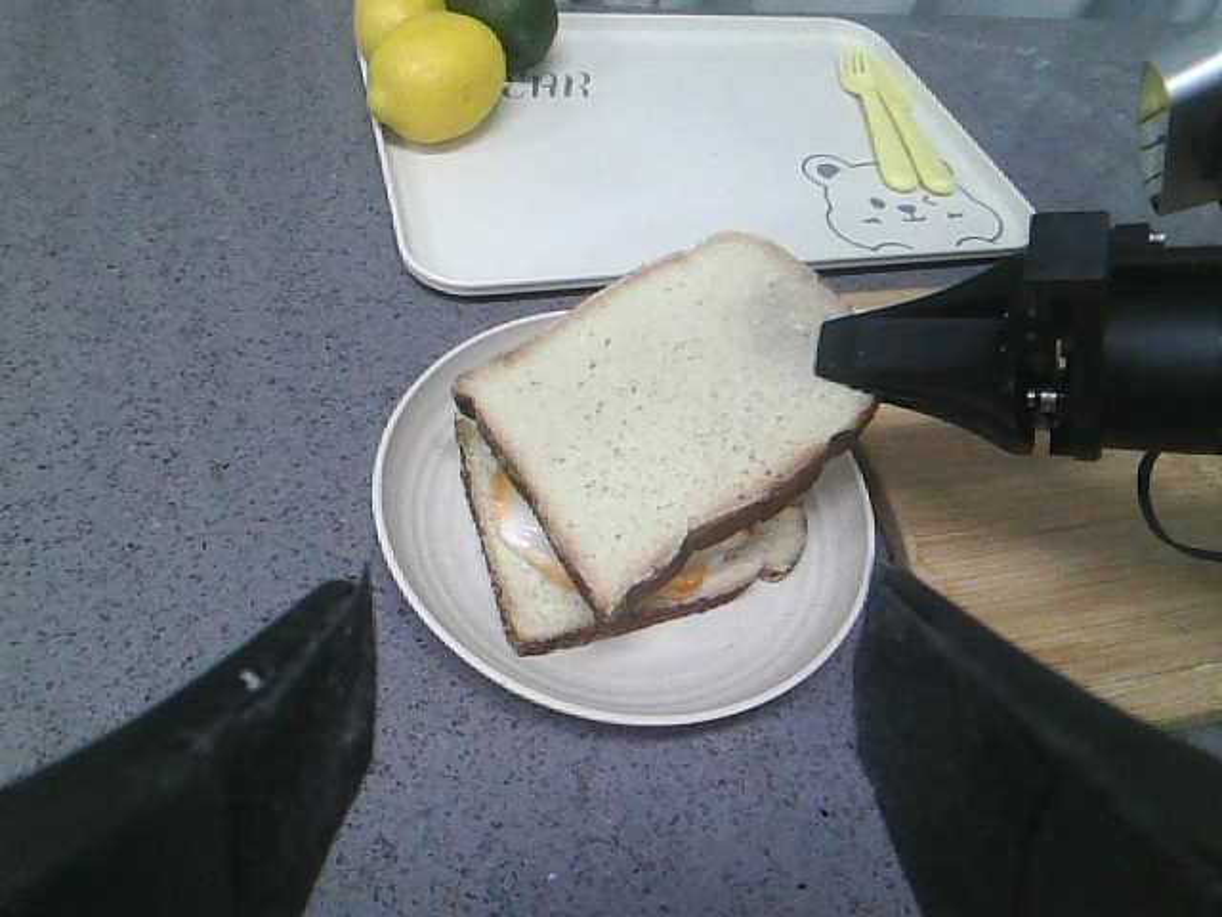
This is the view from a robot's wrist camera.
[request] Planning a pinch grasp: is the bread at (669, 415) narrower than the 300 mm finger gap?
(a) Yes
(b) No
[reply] (a)
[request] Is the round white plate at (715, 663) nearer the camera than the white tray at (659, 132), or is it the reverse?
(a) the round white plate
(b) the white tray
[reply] (a)
